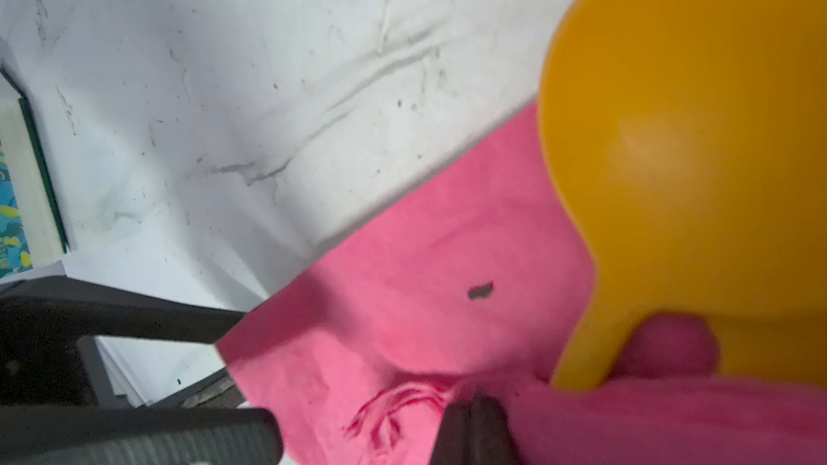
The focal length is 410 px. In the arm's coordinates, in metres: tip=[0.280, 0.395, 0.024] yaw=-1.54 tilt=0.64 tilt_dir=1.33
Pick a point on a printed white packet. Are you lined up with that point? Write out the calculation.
Printed white packet: pixel (4, 191)
Spot straight below the gripper: (470, 411)
Gap right in the picture ≈ -0.406 m
Gap up in the picture ≈ -0.016 m, ignoring height (the point only appears above the landing spot because of the viewpoint)
Picture right, in the arm's axes = (cos(yaw), sin(yaw)) = (cos(-1.54), sin(-1.54)) = (0.031, -1.000)
Picture up, in the arm's axes = (-sin(yaw), cos(yaw)) = (1.000, 0.031)
Move = gap right · picture right + gap up · picture up = -0.406 · (0.031, -1.000) + (-0.016) · (1.000, 0.031) = (-0.029, 0.406) m
Goal = tip + move = (0.280, 0.395) + (-0.029, 0.406) = (0.251, 0.801) m
Distance to move = √((-0.029)² + 0.406²) = 0.407 m
Lined up (within 0.02 m)? 0.407 ≥ 0.02, so no
